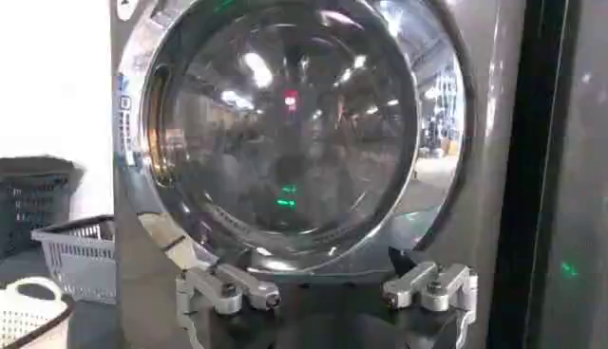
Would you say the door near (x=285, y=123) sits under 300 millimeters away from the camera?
no
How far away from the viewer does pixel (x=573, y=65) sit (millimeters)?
roughly 455 millimeters
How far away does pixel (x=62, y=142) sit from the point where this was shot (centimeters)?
roughly 146.9 centimeters
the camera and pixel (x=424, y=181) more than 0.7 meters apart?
no
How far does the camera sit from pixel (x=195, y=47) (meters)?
roughly 0.529 meters
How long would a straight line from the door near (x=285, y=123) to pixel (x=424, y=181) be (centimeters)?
roughly 25.3 centimeters
